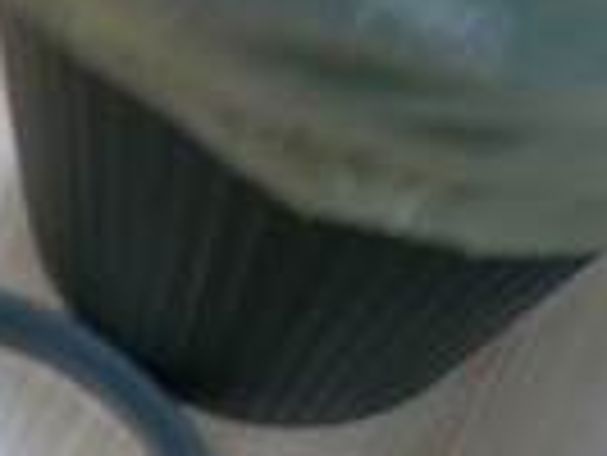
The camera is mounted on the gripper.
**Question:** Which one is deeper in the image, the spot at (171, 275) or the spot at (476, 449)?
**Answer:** The spot at (476, 449).

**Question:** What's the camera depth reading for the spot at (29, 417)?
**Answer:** Approx. 34.0 cm.

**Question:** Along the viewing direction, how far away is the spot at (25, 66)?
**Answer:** Approx. 24.4 cm.

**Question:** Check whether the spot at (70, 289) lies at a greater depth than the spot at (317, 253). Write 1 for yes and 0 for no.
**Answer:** 1

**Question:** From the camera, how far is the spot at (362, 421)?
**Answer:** Approx. 36.7 cm.

